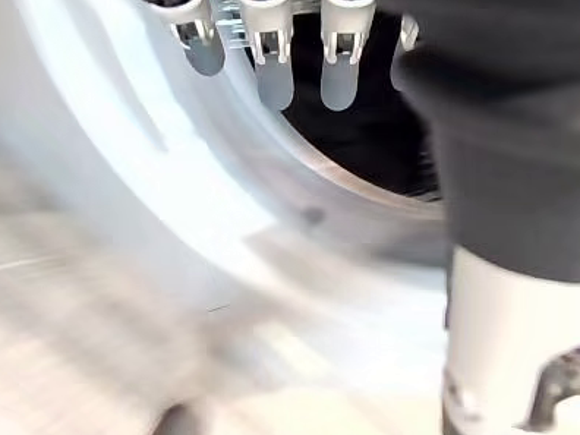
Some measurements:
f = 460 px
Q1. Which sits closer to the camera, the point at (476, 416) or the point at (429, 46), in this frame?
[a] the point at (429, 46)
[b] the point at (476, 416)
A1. [a] the point at (429, 46)

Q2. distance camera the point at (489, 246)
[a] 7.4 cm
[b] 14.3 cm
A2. [a] 7.4 cm

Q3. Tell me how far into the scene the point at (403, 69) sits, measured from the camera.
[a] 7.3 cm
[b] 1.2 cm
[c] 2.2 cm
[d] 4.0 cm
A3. [a] 7.3 cm

